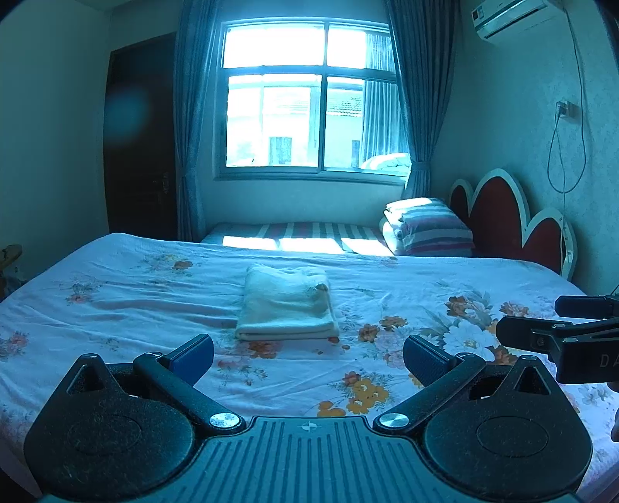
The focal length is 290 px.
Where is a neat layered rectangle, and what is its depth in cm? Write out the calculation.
Pixel: (286, 304)
Opposite edges: (241, 302), (331, 302)
Size in pixels = 331 - 241 = 90 px
Real size ≈ 17.9 cm
Distance from the camera = focal length * real size / size in pixels = 290 * 17.9 / 90 = 57.7 cm
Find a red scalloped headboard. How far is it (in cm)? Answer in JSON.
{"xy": [499, 217], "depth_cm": 155.1}
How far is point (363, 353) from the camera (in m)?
0.486
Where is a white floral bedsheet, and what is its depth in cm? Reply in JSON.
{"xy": [426, 294], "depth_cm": 69.7}
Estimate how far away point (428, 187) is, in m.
2.224
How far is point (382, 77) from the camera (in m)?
2.021
